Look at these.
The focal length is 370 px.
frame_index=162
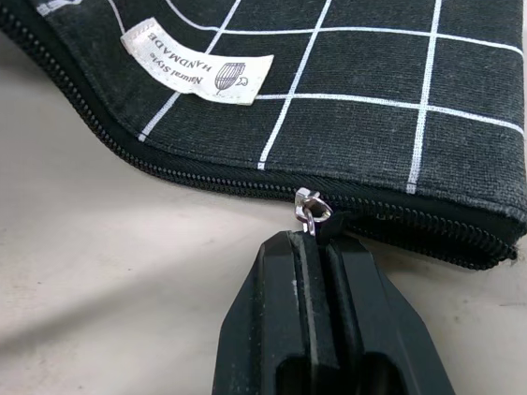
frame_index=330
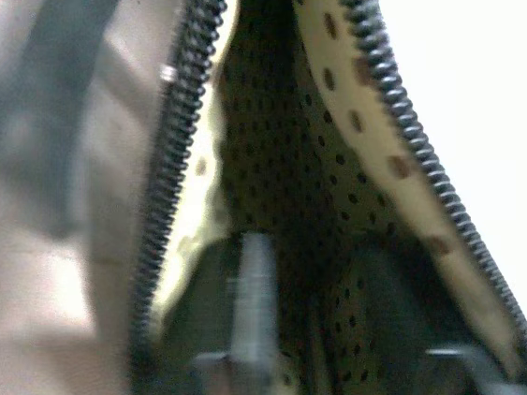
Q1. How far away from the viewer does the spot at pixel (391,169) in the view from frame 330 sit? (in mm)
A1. 63 millimetres

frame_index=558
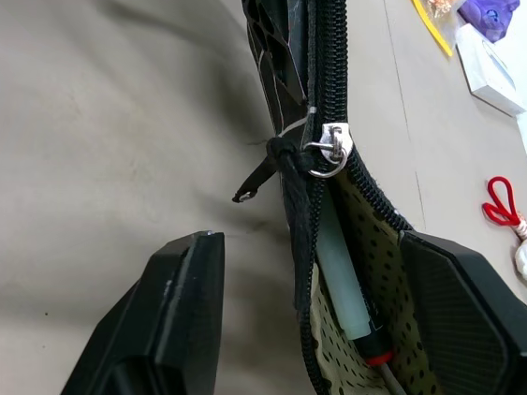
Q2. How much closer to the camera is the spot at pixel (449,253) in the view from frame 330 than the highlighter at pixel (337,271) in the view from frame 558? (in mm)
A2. 74 millimetres

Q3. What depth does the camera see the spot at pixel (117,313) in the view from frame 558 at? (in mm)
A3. 64 millimetres

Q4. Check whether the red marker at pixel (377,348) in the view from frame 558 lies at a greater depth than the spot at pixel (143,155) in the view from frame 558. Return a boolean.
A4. false

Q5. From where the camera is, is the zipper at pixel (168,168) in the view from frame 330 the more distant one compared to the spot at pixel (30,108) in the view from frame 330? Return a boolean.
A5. false

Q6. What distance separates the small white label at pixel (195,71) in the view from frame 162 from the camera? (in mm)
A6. 126 millimetres

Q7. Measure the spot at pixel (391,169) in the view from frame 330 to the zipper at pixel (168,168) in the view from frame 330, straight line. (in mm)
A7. 37 millimetres

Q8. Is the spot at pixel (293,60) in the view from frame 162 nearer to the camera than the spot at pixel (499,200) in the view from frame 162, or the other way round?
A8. the spot at pixel (499,200) in the view from frame 162

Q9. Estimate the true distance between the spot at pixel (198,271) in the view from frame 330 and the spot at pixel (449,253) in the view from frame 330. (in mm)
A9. 44 millimetres

